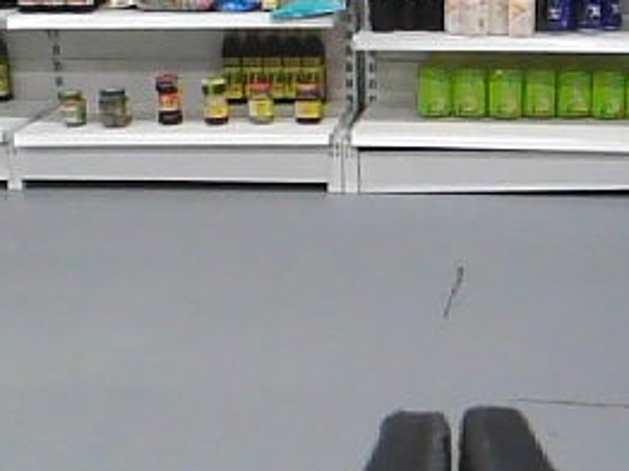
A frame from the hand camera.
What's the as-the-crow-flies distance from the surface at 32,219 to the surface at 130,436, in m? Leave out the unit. 1.019
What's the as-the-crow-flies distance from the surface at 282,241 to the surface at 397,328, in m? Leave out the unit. 0.585
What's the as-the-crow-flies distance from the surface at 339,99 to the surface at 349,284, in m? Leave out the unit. 1.022
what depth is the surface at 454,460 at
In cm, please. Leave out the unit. 10.9
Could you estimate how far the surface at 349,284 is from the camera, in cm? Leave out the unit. 263.3
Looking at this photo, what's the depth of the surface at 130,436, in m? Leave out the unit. 2.056
